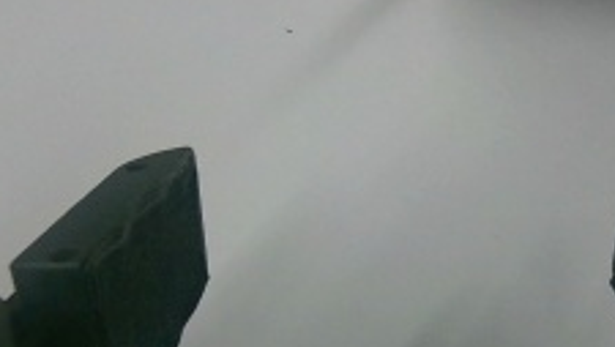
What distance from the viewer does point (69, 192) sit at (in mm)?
194

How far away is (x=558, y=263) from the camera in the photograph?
139 millimetres

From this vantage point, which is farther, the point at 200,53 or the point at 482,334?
the point at 200,53

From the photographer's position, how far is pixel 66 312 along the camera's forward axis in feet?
0.25

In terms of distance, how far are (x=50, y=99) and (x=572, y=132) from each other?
179 millimetres

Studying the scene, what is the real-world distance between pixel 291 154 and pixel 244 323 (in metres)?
0.06

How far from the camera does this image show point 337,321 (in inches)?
5.68

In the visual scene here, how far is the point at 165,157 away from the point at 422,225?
0.08 metres

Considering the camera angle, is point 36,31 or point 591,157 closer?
point 591,157

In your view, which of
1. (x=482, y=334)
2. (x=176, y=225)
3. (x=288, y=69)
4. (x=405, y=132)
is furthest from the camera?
(x=288, y=69)

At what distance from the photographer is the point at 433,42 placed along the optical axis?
0.20 metres

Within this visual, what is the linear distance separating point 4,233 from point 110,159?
0.04 metres

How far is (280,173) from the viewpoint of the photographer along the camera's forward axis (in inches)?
7.03

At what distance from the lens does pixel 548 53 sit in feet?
0.60

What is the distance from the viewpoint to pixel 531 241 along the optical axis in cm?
14.5

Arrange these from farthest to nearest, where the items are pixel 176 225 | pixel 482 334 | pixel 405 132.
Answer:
pixel 405 132 > pixel 482 334 > pixel 176 225

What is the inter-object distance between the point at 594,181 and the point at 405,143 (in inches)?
2.12

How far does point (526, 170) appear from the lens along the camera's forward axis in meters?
0.16

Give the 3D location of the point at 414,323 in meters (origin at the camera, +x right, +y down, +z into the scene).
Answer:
(0.026, 0.036, 0.139)

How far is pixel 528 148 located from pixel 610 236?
0.04 metres

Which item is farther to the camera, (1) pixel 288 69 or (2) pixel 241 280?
(1) pixel 288 69

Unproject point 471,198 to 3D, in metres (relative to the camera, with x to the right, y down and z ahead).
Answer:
(0.045, 0.007, 0.157)

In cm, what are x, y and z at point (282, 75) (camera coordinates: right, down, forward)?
(-0.8, -3.3, 20.5)
